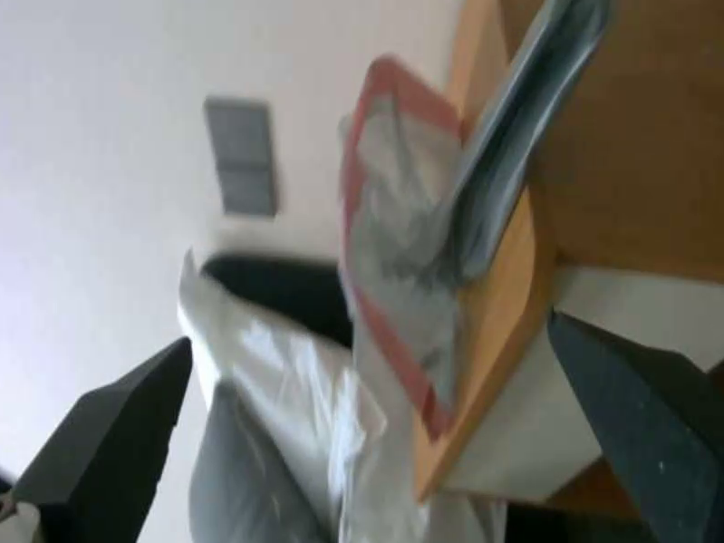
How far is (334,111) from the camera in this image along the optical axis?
623 mm

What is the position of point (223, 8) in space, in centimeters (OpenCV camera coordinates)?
(-16.9, -24.1, 53.6)

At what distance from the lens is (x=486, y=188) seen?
29.6 centimetres

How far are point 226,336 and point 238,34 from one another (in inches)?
15.83

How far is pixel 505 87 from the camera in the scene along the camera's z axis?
25.1 cm

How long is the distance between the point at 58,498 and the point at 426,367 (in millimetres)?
320

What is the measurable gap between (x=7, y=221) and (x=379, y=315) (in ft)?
2.729

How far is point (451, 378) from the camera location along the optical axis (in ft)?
1.242

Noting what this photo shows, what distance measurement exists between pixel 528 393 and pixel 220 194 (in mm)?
550

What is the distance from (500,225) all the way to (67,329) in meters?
1.112

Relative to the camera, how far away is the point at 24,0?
1.764 ft

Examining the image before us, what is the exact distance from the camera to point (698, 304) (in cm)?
28.8

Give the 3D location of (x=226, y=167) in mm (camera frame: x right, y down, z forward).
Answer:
(-215, -124, 693)

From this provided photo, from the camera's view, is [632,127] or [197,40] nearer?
[632,127]

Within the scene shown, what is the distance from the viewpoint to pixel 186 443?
50.12 inches

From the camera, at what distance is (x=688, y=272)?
27.0 cm

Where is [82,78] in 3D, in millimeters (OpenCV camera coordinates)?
(-394, -205, 605)

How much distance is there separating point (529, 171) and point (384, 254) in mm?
111

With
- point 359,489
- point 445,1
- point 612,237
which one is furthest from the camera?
point 359,489

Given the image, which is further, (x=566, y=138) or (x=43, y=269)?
(x=43, y=269)

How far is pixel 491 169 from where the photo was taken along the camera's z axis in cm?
28.6

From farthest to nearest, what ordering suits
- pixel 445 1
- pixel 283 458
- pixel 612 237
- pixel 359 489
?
pixel 283 458 → pixel 359 489 → pixel 445 1 → pixel 612 237

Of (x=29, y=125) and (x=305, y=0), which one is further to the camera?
(x=29, y=125)
